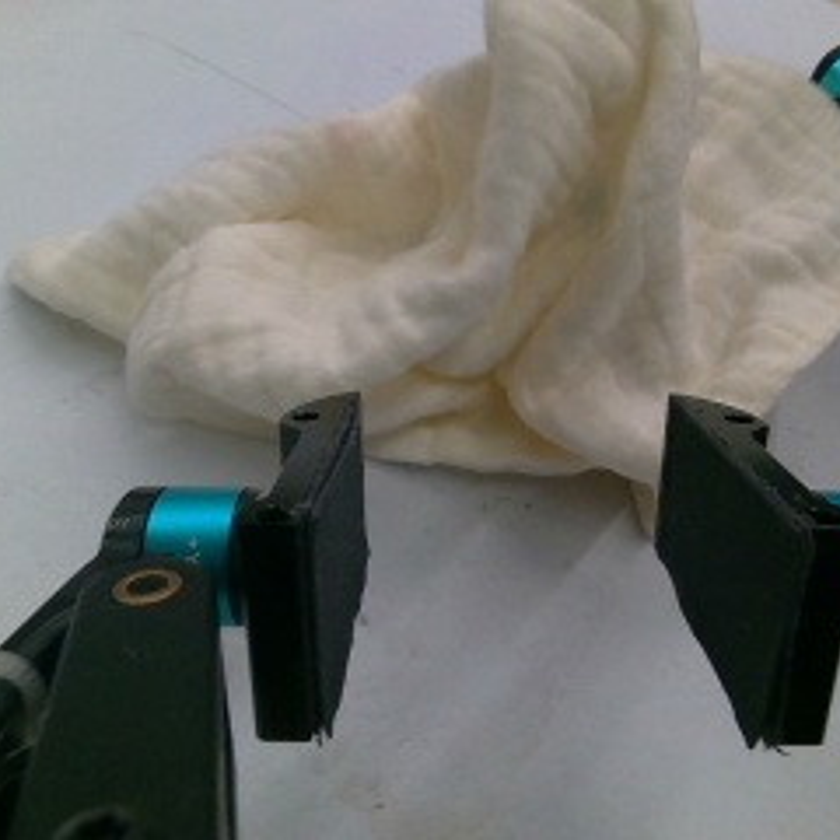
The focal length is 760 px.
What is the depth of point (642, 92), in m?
0.141
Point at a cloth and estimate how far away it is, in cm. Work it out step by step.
Location: (530, 250)
Edge pixels: (240, 430), (839, 110)
Apparent size = √((839 - 240)² + (430 - 110)²) = 679 px
Physical size ≈ 15.2 cm
Depth = focal length × physical size / apparent size = 760 × 15.2 / 679 = 17.0 cm
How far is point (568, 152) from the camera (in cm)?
14.1
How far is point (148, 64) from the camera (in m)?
0.274
